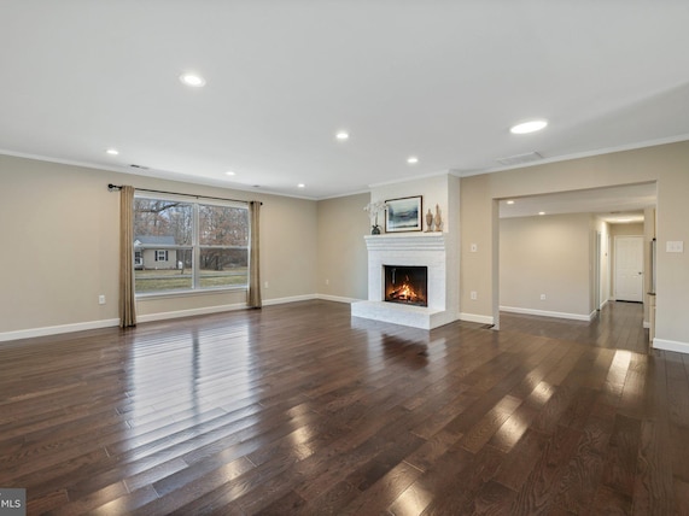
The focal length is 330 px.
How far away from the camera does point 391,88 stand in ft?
8.60

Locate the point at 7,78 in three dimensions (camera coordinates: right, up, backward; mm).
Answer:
(-2543, 1352, -2326)

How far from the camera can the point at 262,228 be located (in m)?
7.08

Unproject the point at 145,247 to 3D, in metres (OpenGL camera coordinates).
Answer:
(-3.45, 0.18, -5.45)

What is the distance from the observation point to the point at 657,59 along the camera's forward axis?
2.30 meters

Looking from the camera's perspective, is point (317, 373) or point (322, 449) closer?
point (322, 449)

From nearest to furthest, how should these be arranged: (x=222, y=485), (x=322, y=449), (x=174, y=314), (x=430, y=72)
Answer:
(x=222, y=485) → (x=322, y=449) → (x=430, y=72) → (x=174, y=314)

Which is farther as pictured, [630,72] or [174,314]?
[174,314]

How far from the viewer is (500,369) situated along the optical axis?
335 centimetres

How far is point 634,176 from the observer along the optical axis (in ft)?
13.7

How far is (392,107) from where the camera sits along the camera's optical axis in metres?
2.99

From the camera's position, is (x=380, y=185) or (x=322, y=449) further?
(x=380, y=185)

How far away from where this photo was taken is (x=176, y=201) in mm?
5848

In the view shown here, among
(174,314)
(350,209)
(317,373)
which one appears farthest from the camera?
(350,209)

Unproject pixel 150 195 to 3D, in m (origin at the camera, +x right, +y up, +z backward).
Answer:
(-3.36, 1.07, -5.45)

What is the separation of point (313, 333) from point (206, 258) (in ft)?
9.78

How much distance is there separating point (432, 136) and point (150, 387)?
383cm

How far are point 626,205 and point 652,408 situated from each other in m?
5.63

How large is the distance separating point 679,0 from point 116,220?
250 inches

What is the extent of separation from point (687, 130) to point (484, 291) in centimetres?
295

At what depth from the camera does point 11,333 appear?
13.5 feet

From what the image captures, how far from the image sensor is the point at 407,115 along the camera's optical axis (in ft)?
10.3

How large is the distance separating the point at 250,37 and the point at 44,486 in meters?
2.67
